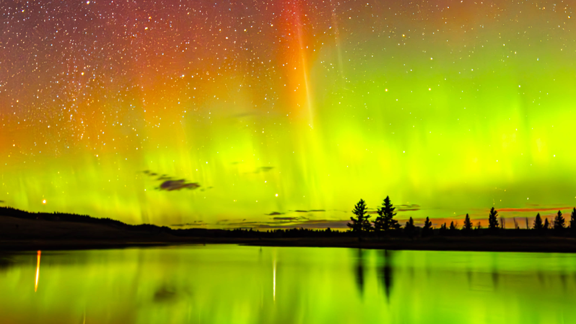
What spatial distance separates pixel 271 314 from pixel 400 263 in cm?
2264

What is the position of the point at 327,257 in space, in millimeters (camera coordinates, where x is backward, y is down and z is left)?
(-43750, 9582, -3951)

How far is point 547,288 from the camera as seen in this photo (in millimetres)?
19016

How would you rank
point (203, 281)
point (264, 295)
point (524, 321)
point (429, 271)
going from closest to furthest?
point (524, 321)
point (264, 295)
point (203, 281)
point (429, 271)

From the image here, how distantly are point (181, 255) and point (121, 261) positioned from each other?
13.1m

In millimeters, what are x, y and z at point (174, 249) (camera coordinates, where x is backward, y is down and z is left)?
(-68312, 13796, 17731)

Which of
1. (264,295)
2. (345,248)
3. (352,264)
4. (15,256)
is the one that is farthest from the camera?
(345,248)

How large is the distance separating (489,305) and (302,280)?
389 inches

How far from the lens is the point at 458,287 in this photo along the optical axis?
1944 centimetres

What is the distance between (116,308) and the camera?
1440 centimetres

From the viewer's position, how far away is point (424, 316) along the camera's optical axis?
12820 mm

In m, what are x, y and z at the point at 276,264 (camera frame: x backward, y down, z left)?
(-34.44, 8.08, 0.91)

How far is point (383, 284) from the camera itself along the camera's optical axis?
67.6ft

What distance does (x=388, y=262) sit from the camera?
35312 millimetres

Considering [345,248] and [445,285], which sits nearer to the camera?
[445,285]

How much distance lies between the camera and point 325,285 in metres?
20.6

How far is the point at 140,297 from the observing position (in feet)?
54.7

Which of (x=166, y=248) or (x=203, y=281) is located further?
(x=166, y=248)

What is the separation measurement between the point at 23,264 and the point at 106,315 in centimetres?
2279

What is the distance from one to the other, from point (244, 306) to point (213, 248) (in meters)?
63.5

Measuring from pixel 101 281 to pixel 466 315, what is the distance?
17.4 metres

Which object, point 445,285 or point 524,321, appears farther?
point 445,285

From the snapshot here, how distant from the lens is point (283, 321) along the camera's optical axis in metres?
12.4
